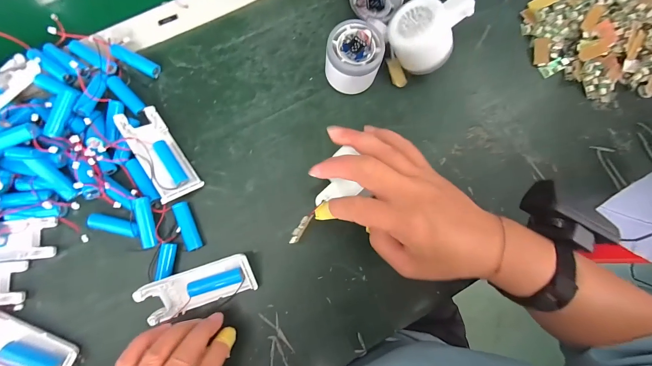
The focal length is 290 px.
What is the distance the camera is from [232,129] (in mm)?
322

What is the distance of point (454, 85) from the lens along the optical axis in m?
0.345

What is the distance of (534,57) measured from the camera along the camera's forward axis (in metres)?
0.351

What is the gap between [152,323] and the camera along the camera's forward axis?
0.274 meters

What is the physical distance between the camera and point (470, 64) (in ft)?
1.149

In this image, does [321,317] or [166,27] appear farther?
[166,27]

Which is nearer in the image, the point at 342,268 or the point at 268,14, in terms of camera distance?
the point at 342,268

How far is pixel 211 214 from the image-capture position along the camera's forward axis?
0.306 metres

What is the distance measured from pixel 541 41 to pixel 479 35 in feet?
0.238

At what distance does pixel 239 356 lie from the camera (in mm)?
290

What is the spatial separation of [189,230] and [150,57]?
20.4 centimetres

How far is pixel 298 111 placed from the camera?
1.077 feet

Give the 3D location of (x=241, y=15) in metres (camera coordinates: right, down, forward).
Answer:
(-0.103, -0.203, 0.345)

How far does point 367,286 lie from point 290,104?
218mm

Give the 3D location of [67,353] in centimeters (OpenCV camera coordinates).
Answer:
(-24.0, 15.9, 26.6)

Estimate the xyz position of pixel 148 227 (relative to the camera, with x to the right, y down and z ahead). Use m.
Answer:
(-0.178, 0.044, 0.287)

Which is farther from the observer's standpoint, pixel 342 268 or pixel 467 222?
pixel 342 268

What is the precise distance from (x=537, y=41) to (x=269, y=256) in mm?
410

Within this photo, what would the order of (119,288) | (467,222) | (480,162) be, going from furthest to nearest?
(480,162) > (119,288) > (467,222)

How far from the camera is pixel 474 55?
1.155 ft

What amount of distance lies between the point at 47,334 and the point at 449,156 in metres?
0.448

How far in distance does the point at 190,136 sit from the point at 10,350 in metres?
0.253

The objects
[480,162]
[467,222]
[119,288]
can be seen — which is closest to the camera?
[467,222]
